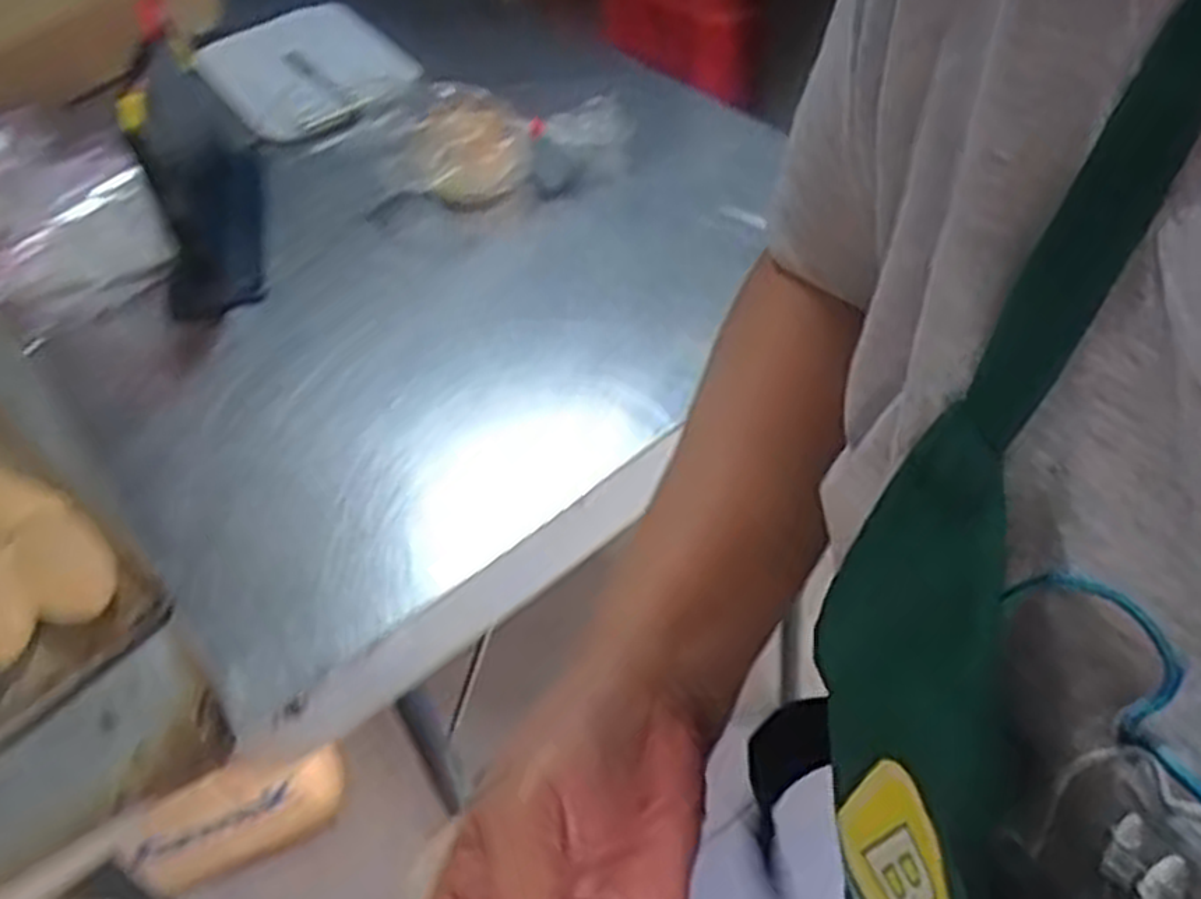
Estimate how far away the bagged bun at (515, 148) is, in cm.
83.1
